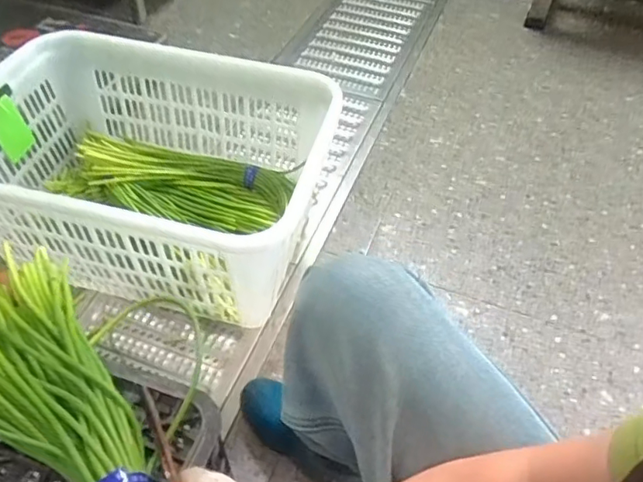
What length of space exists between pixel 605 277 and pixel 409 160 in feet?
1.547

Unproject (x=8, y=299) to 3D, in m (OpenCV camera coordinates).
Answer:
(-0.345, 0.064, 0.606)

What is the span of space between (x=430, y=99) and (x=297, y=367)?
112.6cm

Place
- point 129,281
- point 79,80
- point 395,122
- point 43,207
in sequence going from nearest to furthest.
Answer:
point 43,207 < point 129,281 < point 79,80 < point 395,122

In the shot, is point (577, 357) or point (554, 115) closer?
point (577, 357)

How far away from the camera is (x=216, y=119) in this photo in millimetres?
1067

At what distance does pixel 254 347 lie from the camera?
0.919 meters

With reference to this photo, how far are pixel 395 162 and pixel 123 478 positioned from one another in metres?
0.931

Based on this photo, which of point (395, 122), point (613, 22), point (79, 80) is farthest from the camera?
point (613, 22)

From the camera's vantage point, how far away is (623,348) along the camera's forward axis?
935 millimetres

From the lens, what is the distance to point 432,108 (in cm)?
138.3

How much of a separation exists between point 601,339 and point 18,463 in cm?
87.9

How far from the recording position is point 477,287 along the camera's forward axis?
1.014 metres

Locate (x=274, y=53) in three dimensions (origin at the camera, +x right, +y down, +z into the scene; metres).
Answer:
(-0.132, -0.523, 1.535)

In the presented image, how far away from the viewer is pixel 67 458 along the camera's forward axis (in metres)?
0.482

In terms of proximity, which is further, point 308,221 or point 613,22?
point 613,22

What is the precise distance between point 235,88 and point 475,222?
0.541 metres

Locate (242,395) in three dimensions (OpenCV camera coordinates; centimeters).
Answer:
(-11.9, 23.2, 82.5)

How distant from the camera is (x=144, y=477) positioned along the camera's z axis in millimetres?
470

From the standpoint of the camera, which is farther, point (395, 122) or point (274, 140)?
point (395, 122)

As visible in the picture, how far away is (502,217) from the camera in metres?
1.134

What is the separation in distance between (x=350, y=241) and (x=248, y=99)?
1.096ft

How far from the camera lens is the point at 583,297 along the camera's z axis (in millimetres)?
1004
